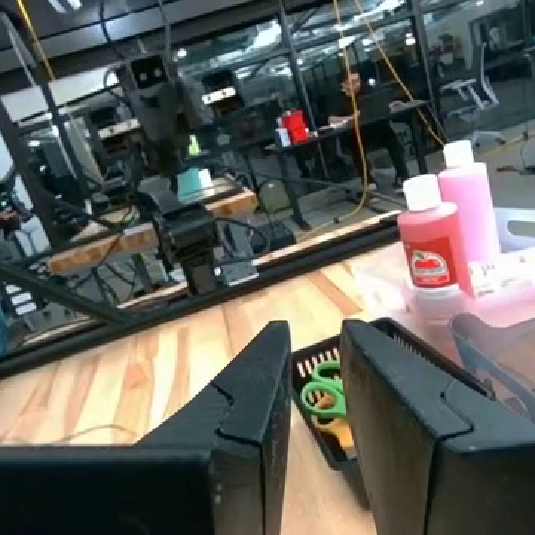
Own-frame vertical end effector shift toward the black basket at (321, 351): down
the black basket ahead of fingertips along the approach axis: 27 centimetres
